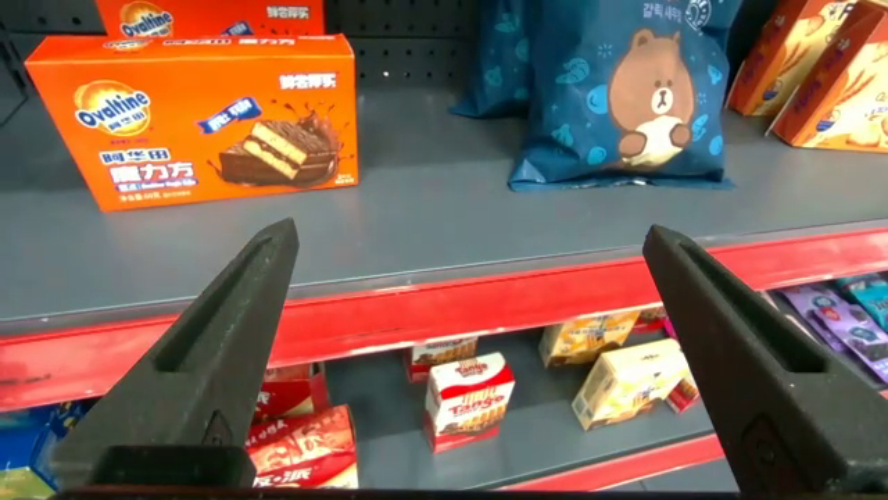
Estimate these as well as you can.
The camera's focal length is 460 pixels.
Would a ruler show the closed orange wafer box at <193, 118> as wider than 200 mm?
No
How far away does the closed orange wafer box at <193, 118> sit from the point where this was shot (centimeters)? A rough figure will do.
About 30 cm
